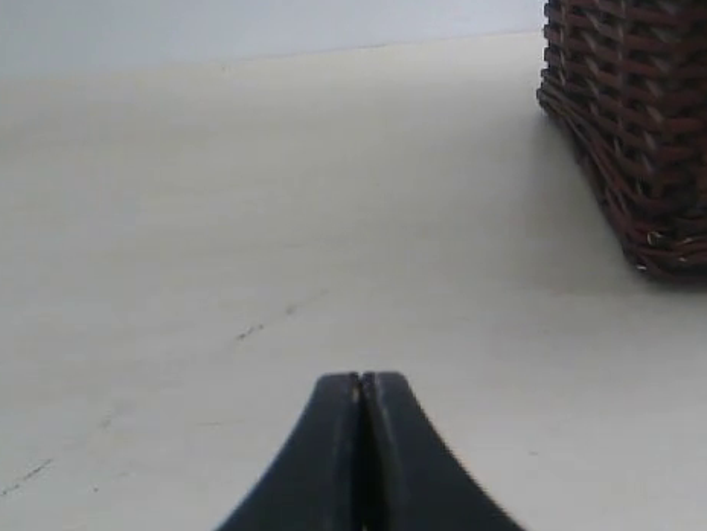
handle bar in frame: 0.
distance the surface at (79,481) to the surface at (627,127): 0.32 meters.
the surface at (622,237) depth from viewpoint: 0.41 meters.
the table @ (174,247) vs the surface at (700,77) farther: The table @ (174,247).
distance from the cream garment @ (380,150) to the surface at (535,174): No cream garment in view.
